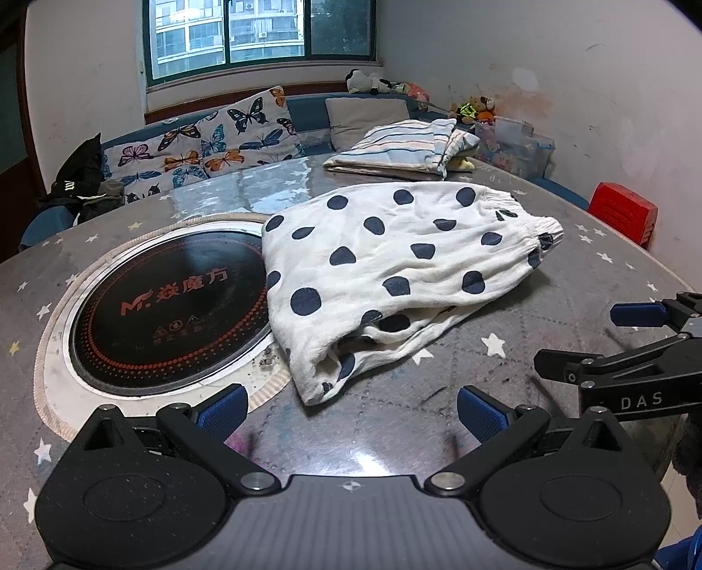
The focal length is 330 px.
Find the distance between the red stool at (623, 211) and the camera.
That's 36.5 inches.
Estimate how far from the lens the grey star-patterned table at (571, 272) is.
Somewhere near 11.3 inches.
Who is nearer to the camera, the round black cooktop at (171, 307) or point (565, 415)?
Pretty sure it's point (565, 415).
